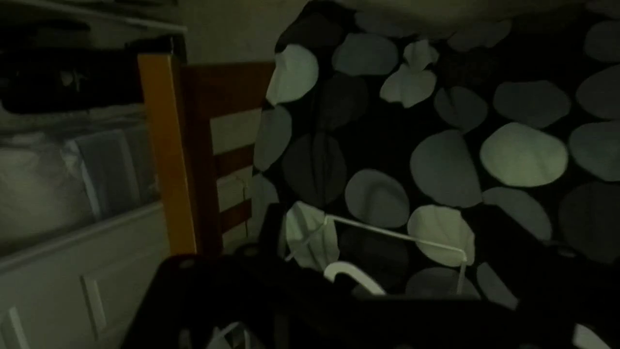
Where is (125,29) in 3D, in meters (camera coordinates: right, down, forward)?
(-0.921, -0.717, 1.751)

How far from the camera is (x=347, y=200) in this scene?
1.690 feet

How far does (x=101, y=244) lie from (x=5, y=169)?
40.8 centimetres

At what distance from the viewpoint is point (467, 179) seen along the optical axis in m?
0.423

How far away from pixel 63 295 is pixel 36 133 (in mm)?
624

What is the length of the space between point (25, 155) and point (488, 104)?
1.416 m

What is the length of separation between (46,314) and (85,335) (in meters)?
0.165

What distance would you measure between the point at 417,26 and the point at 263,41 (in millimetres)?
621

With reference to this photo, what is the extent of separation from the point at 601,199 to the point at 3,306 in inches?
53.94

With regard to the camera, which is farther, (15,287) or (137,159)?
(137,159)

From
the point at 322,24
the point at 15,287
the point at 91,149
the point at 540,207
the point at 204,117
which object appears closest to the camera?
the point at 540,207

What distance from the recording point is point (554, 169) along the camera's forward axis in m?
0.383

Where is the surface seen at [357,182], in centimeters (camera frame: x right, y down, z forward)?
(6.4, 1.1, 50.0)

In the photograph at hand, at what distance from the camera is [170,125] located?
0.448 metres

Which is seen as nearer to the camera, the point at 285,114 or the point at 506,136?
the point at 506,136

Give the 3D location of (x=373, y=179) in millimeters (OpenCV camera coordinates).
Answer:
(84, 6, 487)

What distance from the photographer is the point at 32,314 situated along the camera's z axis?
3.493 feet

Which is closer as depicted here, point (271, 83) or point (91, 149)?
point (271, 83)

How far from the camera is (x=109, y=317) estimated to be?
1.258 meters

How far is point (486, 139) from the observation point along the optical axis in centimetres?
42.6

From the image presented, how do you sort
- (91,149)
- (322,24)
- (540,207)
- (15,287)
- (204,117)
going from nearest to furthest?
1. (540,207)
2. (204,117)
3. (322,24)
4. (15,287)
5. (91,149)

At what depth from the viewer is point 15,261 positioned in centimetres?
102.2

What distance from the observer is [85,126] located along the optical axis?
1.556m
